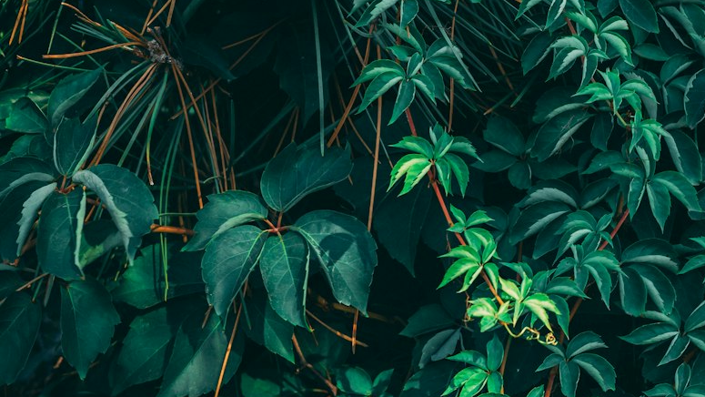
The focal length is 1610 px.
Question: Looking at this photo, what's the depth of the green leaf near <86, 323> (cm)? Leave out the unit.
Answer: 86.7

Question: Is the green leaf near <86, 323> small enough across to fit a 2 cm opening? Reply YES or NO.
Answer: NO.

